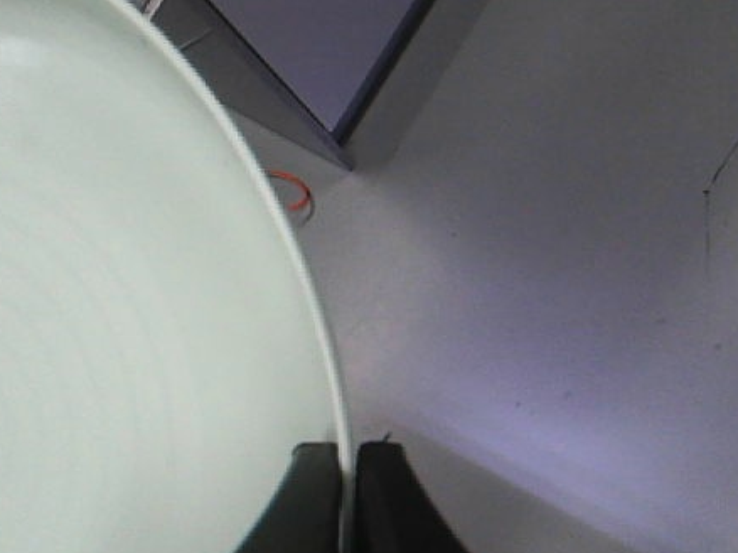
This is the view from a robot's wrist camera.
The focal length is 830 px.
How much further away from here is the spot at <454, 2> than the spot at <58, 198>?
~115.4 cm
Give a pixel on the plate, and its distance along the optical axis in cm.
<31, 358>, 15.3 cm
